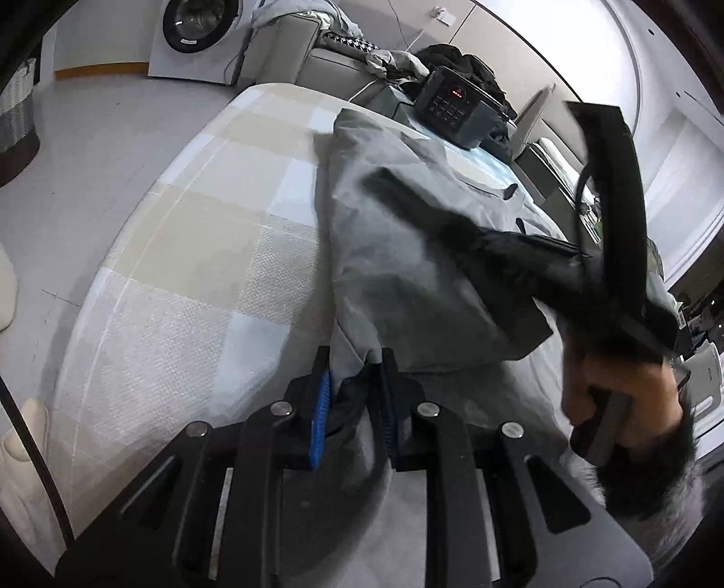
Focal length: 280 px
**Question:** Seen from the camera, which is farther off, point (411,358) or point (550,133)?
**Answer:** point (550,133)

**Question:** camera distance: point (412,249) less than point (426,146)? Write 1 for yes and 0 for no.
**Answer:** 1

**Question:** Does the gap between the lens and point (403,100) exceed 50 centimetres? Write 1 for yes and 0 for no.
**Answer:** 1

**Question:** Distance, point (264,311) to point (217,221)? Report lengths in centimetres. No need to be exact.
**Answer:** 7 centimetres

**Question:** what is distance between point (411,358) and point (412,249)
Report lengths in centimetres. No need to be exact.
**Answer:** 7 centimetres

